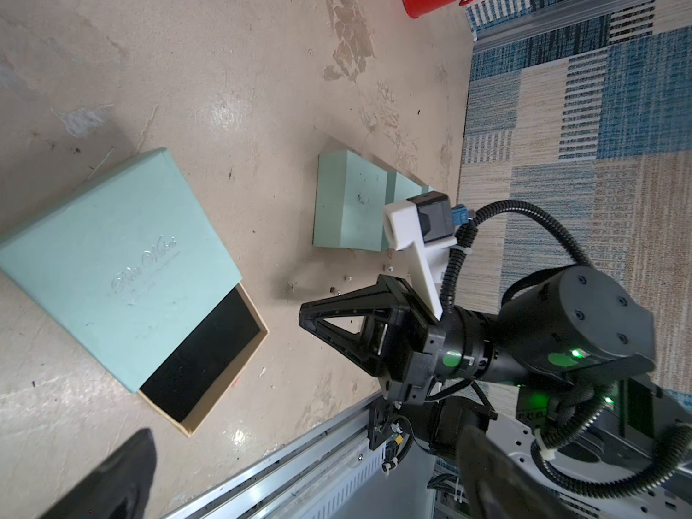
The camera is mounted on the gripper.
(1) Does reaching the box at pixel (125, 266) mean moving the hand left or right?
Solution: left
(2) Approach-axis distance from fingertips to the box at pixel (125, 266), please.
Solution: 0.072 meters
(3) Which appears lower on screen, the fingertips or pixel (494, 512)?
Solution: pixel (494, 512)
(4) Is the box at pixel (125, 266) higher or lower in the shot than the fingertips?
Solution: higher
